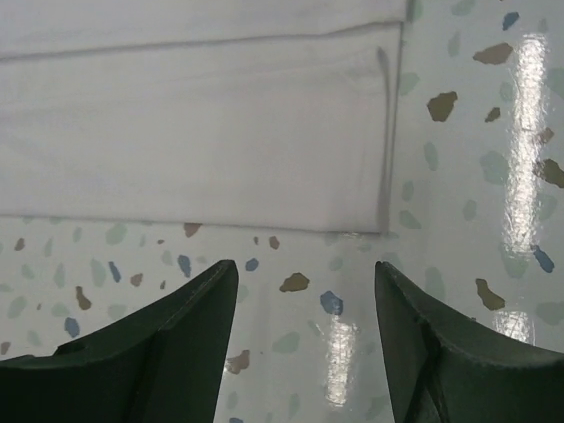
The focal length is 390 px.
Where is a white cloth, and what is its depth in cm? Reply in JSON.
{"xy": [267, 132], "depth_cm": 25.3}
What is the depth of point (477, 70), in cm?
22.3
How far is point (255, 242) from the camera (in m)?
0.25
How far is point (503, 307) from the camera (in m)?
0.21
